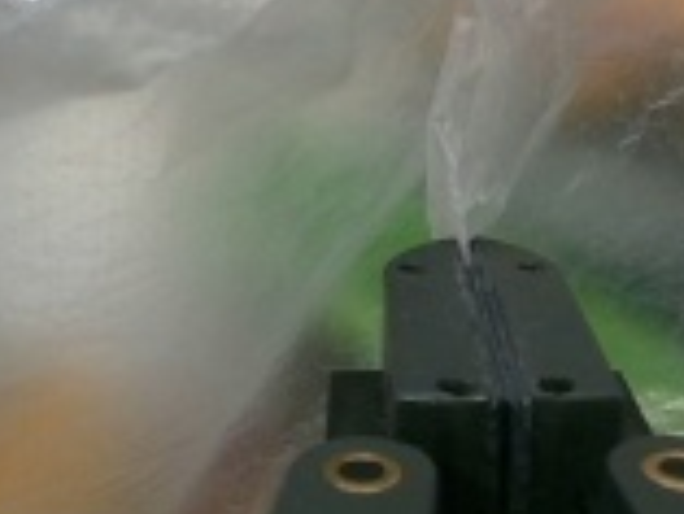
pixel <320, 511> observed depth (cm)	6.7
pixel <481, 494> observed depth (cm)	8.1
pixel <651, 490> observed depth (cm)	6.9
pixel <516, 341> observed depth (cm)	9.0
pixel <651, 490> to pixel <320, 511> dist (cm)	2.4
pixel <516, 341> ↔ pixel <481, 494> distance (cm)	1.6
